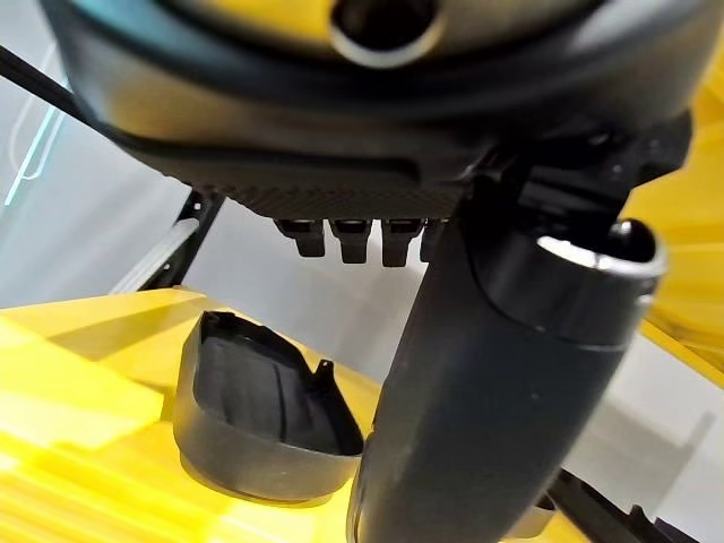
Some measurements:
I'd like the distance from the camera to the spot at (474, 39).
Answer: 4.6 centimeters
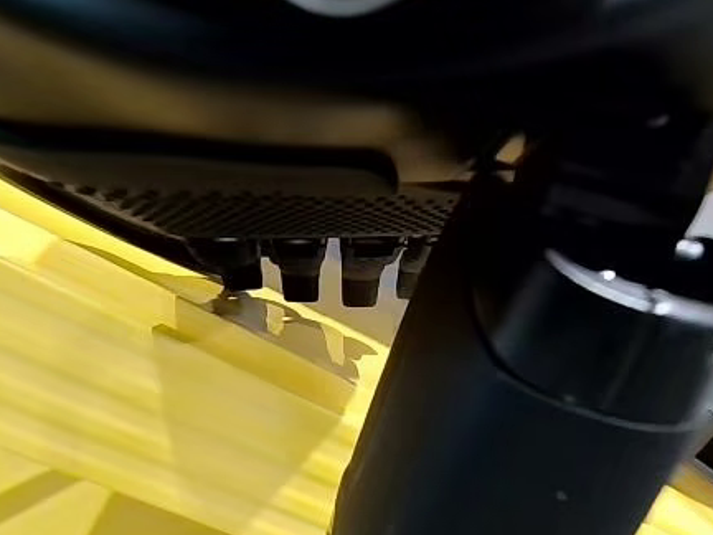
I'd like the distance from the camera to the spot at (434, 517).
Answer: 7.4 centimeters
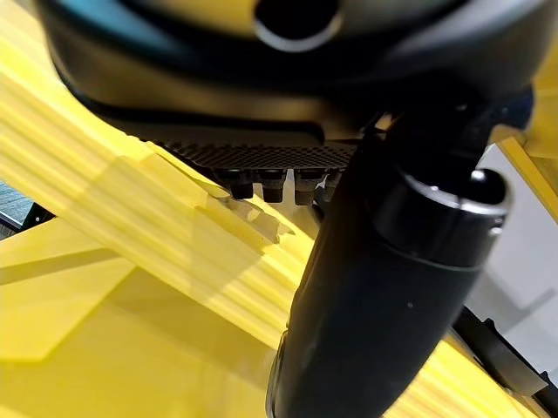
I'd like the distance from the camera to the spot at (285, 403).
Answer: 10.2 centimeters
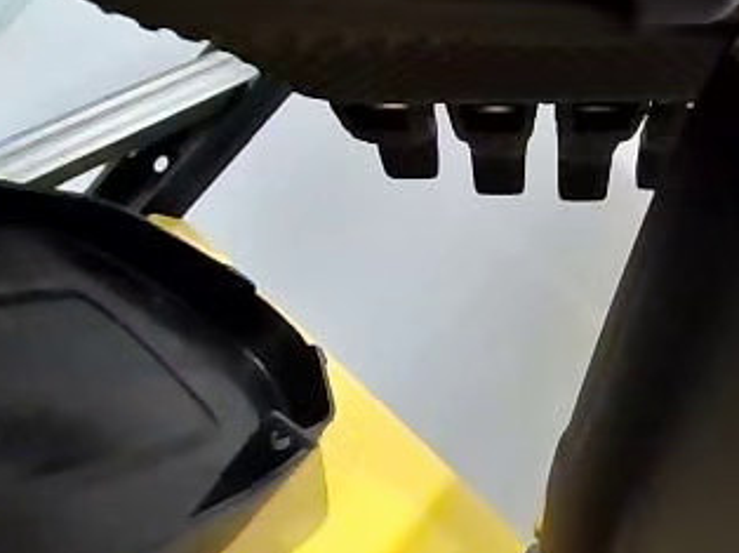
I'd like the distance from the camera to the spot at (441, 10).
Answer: 6.2 centimeters
